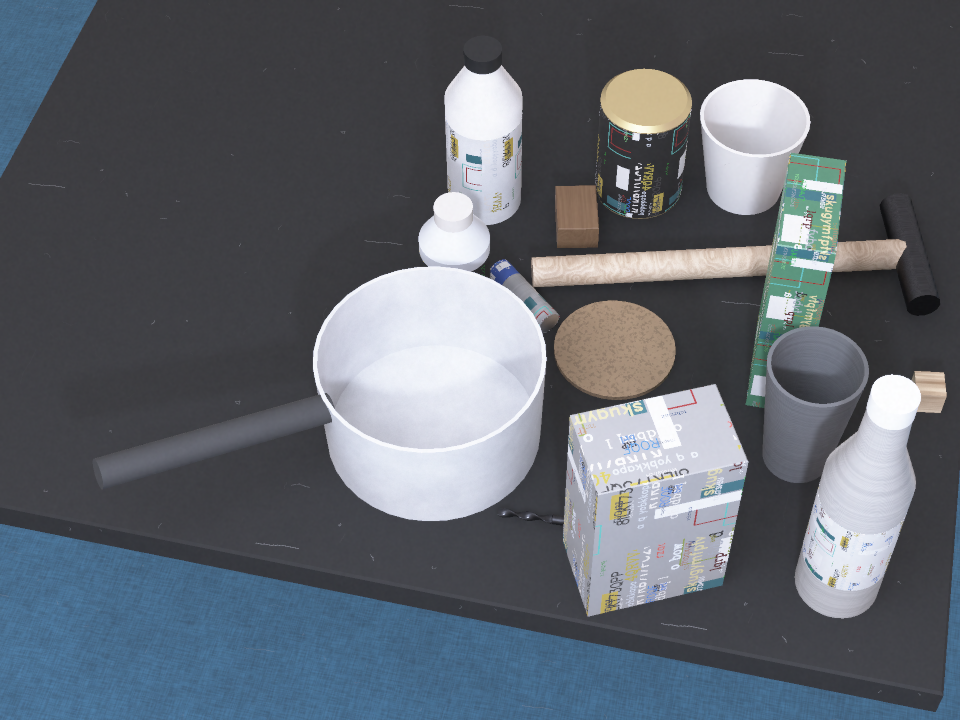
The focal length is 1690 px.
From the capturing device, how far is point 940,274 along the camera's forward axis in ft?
4.570

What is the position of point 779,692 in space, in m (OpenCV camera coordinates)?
(0.372, 0.413, 2.094)

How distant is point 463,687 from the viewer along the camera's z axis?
2103 mm

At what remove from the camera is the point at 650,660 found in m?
2.122

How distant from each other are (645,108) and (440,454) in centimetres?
36.0

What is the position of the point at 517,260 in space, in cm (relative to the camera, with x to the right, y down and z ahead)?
(3.1, -8.3, 140.7)

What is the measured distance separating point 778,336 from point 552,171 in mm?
312

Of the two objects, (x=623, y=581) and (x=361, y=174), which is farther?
(x=361, y=174)

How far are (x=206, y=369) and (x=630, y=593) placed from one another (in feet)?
1.278

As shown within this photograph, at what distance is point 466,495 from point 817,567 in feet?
0.839

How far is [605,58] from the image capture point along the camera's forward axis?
61.11 inches

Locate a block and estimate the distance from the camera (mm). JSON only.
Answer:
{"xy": [576, 216], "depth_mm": 1402}

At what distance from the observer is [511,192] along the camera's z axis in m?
1.412

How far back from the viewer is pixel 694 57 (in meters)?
1.552

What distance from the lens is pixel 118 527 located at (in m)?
1.254

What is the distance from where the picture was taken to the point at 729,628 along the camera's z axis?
1199 millimetres

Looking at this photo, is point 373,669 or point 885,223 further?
point 373,669

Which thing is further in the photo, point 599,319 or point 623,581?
point 599,319
